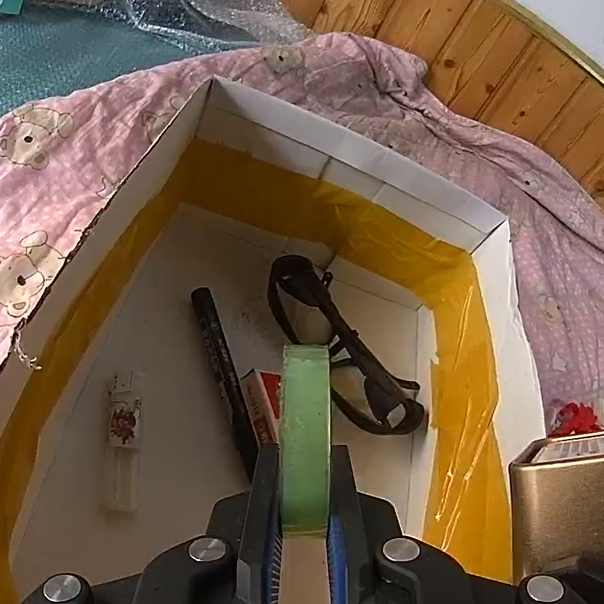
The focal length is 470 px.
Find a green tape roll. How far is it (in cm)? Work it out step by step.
Location: (306, 430)
Endpoints: (278, 442), (330, 442)
Span in the image = 330 − 278 = 52 px
Physical span ≈ 1.1 cm
Depth = focal length × physical span ÷ span in the image = 470 × 1.1 ÷ 52 = 9.9 cm
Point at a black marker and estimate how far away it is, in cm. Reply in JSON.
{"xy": [218, 362], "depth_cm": 28.6}
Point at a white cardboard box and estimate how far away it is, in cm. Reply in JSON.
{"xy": [355, 163], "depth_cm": 28.6}
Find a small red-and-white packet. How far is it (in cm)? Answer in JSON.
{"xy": [261, 400], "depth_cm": 26.1}
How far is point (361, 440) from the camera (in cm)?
30.0
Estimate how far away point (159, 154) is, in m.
0.22
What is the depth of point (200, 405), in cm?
27.1
